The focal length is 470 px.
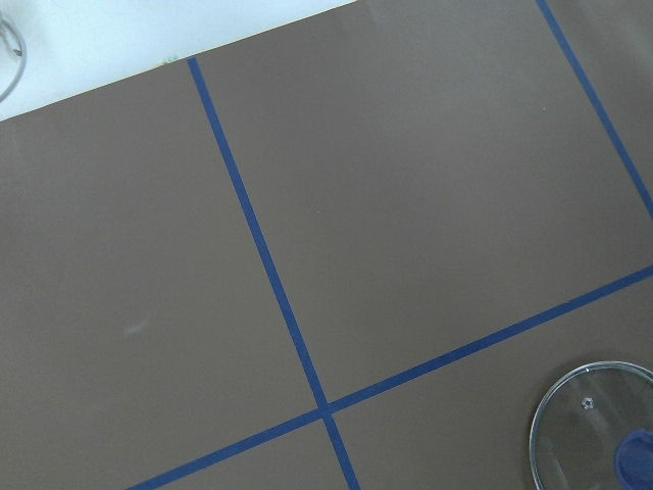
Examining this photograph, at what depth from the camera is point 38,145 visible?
0.499m

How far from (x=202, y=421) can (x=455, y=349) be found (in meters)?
0.258

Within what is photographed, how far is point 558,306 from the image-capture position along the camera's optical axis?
0.486m

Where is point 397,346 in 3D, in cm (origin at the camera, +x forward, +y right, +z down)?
(47.4, 7.1, 10.0)

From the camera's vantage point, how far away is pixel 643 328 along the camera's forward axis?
1.591ft

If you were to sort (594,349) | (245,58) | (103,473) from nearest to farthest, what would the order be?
1. (103,473)
2. (594,349)
3. (245,58)

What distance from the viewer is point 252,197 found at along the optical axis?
0.497 m

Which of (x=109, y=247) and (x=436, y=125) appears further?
(x=436, y=125)

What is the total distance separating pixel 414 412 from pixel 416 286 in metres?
0.124

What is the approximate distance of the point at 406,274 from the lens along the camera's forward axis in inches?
19.18

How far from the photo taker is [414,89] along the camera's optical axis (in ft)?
1.720

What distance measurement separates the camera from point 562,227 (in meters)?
0.501

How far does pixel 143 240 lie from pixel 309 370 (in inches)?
8.43

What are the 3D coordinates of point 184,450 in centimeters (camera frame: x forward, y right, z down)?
(45.0, -13.5, 19.4)

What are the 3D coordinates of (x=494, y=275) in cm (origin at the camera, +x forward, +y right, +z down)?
(49.0, 17.4, 2.9)

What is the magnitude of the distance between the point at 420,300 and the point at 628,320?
0.706 feet

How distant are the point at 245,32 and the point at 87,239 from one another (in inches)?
11.71

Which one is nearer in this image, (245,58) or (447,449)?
(447,449)

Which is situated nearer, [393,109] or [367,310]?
[367,310]

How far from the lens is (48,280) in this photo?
474 millimetres

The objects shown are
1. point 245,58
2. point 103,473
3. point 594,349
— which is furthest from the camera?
point 245,58

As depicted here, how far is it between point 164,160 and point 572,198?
0.437 m

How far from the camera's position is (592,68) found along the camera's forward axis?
1.758 ft
